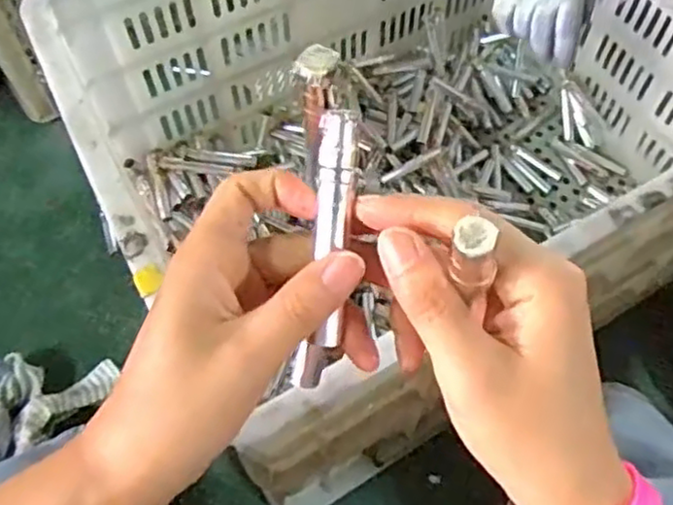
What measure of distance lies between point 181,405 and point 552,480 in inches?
5.06

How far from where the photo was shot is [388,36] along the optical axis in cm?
90.3

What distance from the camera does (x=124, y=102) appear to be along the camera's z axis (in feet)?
2.48

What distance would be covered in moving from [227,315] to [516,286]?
10.5 centimetres

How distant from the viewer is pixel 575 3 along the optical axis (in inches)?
23.98

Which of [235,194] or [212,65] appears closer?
[235,194]

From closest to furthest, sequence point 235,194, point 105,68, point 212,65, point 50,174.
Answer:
point 235,194, point 105,68, point 212,65, point 50,174

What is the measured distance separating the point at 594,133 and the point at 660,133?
11.0 centimetres

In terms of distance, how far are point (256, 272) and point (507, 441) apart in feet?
0.36

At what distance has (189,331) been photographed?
244 millimetres

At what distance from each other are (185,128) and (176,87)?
72 mm

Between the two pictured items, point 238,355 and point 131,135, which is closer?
point 238,355

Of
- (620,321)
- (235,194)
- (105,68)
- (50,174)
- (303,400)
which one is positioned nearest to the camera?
(235,194)

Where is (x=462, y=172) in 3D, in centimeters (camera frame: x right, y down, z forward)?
(17.4, -11.3, 92.6)

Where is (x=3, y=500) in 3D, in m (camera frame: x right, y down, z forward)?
(-0.119, 0.087, 0.257)

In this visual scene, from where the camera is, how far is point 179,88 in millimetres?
786

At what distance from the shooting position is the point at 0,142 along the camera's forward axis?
3.353 ft

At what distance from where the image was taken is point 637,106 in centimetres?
87.5

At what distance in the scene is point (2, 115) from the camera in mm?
1039

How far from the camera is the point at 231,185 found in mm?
267

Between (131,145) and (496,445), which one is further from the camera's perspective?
(131,145)

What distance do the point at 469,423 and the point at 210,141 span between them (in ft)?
2.32

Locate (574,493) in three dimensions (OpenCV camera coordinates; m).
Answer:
(0.080, 0.079, 0.240)
